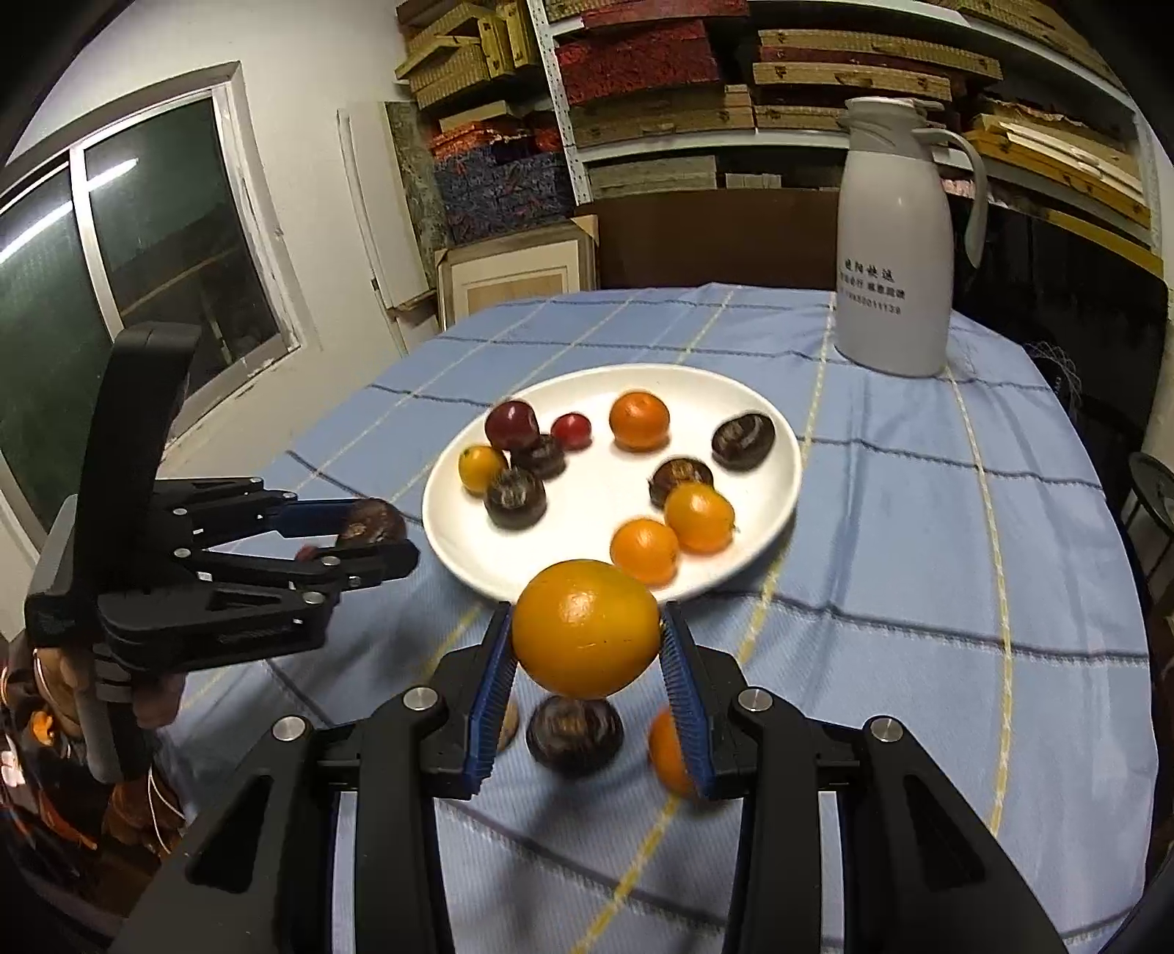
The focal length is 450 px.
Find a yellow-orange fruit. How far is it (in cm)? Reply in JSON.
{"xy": [585, 628], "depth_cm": 10.0}
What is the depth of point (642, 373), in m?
0.387
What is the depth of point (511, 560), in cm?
28.0
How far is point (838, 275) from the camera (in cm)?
39.4
